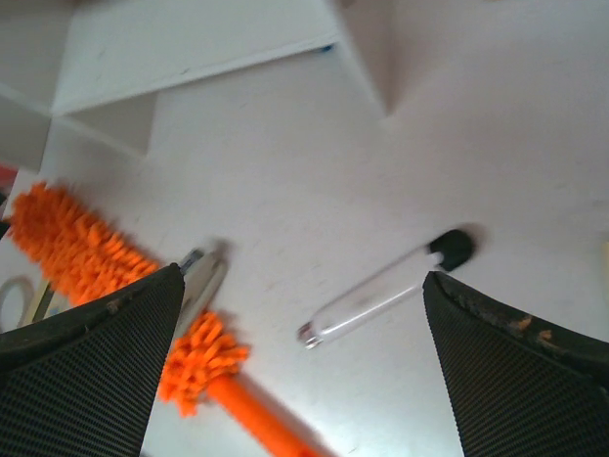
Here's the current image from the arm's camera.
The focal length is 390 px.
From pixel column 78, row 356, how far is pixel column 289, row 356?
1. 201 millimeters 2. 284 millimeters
2
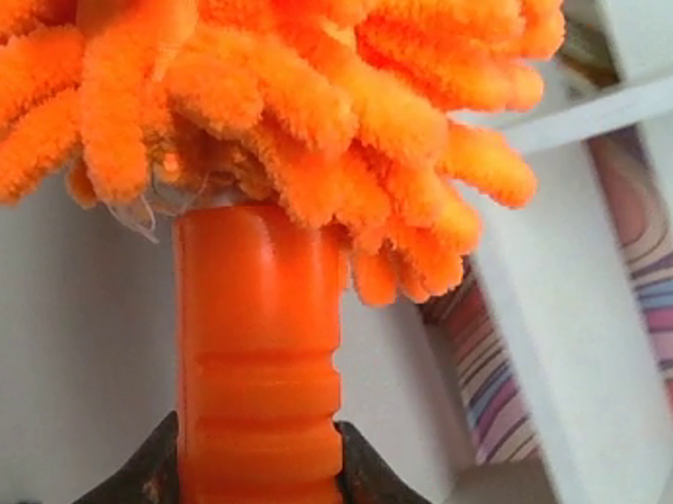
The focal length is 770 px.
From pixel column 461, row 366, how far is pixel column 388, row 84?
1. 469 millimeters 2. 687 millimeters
2
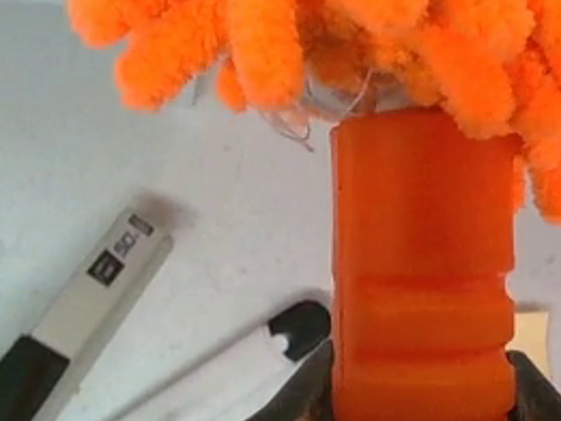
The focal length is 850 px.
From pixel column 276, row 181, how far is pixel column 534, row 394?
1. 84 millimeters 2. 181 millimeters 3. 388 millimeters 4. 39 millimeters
3
